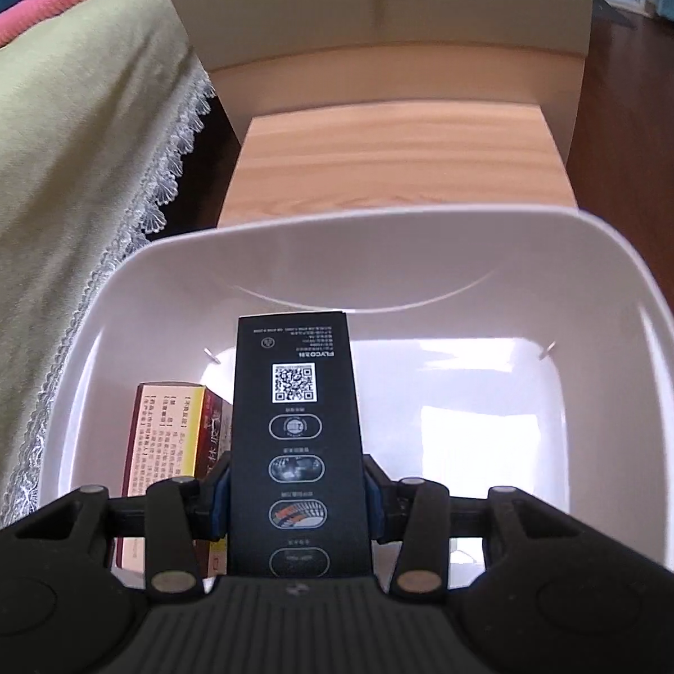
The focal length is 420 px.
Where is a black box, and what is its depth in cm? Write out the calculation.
Pixel: (298, 491)
Edge pixels: (233, 445), (361, 443)
Size in pixels = sqrt((361 - 233)**2 + (445 - 443)**2) = 128 px
Physical size ~ 3.4 cm
Depth = focal length * physical size / size in pixels = 420 * 3.4 / 128 = 11.2 cm
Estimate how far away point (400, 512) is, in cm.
9.2
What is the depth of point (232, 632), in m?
0.047
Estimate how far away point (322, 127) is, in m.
0.380
